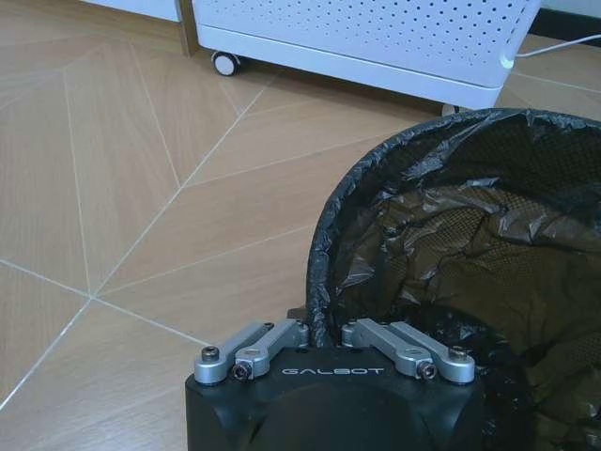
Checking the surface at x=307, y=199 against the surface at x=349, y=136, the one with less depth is the surface at x=307, y=199.
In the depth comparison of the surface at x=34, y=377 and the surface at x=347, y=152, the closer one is the surface at x=34, y=377.
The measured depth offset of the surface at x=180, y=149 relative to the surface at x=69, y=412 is 9.9 in.
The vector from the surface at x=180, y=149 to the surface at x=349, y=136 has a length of 11.5 in.
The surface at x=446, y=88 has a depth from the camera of 24.0 in.
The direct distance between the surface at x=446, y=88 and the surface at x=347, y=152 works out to 7.6 in.
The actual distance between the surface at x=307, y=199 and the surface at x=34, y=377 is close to 15.4 in.
